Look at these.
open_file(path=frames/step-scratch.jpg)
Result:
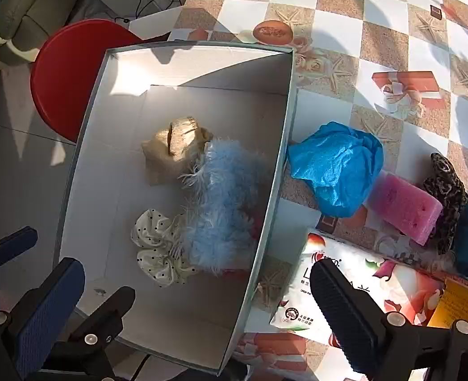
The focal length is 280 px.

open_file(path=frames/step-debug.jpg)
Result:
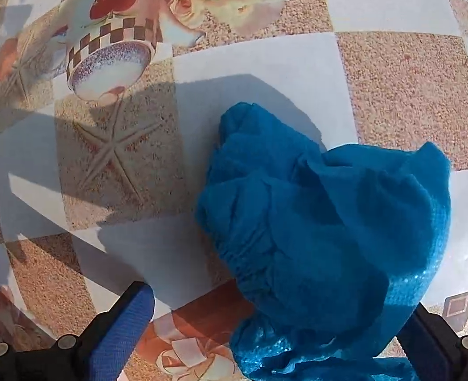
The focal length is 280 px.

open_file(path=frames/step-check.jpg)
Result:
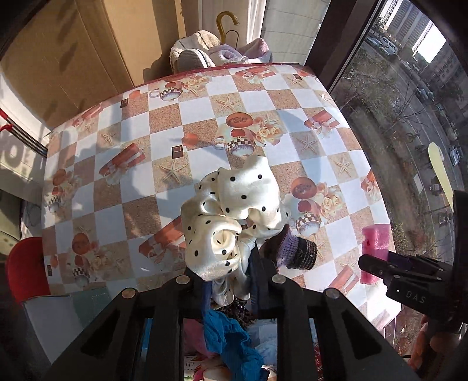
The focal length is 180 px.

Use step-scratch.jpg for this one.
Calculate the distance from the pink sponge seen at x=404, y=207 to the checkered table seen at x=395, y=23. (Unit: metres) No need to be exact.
0.24 m

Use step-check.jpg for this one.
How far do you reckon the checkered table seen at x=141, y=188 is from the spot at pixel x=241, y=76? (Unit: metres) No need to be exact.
0.33 m

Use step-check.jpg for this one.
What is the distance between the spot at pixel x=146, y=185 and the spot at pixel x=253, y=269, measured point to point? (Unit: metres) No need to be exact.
0.25 m

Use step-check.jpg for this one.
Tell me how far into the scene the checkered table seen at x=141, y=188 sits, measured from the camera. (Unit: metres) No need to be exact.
0.28 m

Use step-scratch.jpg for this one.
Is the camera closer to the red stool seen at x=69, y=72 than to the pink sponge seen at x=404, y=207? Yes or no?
no

